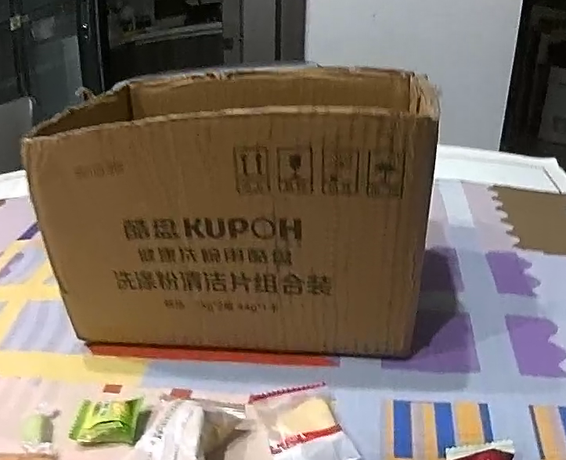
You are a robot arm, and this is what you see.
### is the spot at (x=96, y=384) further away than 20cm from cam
yes

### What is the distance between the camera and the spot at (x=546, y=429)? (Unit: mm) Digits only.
221

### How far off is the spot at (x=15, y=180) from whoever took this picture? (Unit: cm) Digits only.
74.3

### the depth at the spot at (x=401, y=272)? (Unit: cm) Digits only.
24.8

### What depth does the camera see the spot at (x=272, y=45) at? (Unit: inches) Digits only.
57.6

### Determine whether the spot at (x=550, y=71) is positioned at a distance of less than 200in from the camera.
yes

